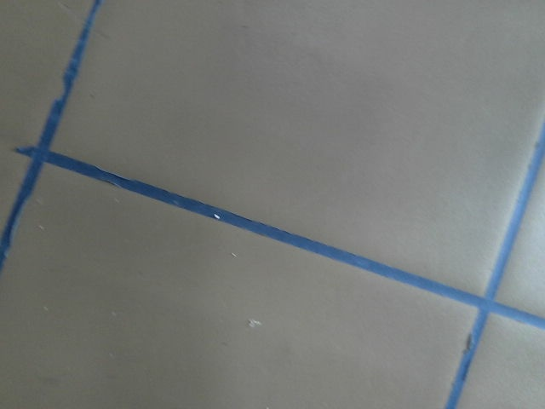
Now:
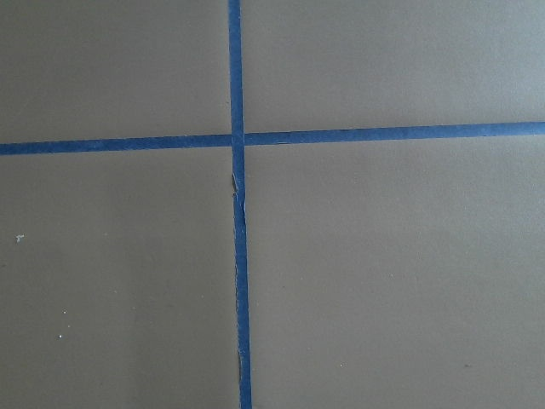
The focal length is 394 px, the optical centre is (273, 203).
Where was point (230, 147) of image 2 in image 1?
[477, 309]
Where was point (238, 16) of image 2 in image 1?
[526, 199]
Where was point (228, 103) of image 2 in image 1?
[490, 270]
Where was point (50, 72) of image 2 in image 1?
[346, 179]
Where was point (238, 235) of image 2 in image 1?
[454, 388]
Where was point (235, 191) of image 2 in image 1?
[467, 348]
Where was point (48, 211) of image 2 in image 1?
[293, 307]
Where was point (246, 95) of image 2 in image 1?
[507, 269]
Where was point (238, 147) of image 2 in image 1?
[483, 311]
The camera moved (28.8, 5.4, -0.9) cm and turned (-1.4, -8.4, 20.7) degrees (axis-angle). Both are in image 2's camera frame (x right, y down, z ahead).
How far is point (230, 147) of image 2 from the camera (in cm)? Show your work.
In image 1: (477, 309)
Lens distortion: small
Corrected for the turn = (477, 309) rotated by (1.4, 8.4, -20.7) degrees = (581, 212)
Shift in x = 581 − 230 = 351 px
Pixels from centre = 581 − 273 = 308 px
Depth = (focal length × move right − pixels from centre × move ahead) ÷ shift = (394 × 28.8 − 308 × (-0.9)) ÷ 351 = (11347.2 − (-277.2)) ÷ 351 = 11624.4 ÷ 351 = 33.1 cm
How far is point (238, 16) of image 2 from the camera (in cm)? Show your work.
In image 1: (526, 199)
Lens distortion: small
Corrected for the turn = (526, 199) rotated by (1.4, 8.4, -20.7) degrees = (594, 78)
Shift in x = 594 − 238 = 356 px
Pixels from centre = 594 − 273 = 321 px
Depth = (focal length × move right − pixels from centre × move ahead) ÷ shift = (394 × 28.8 − 321 × (-0.9)) ÷ 356 = (11347.2 − (-288.9)) ÷ 356 = 11636.1 ÷ 356 = 32.7 cm
